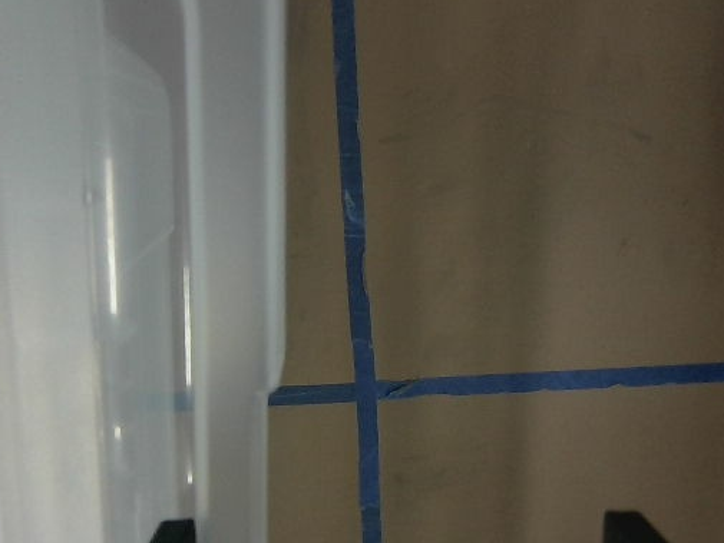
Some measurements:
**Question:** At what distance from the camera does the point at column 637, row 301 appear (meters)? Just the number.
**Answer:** 0.323

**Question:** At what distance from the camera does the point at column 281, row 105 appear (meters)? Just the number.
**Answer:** 0.301

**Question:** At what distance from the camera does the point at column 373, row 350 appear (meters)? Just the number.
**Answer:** 0.324

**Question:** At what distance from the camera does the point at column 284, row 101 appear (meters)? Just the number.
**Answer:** 0.301

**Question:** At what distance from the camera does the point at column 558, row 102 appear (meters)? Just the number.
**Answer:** 0.305

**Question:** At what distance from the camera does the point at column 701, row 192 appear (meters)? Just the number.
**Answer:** 0.314

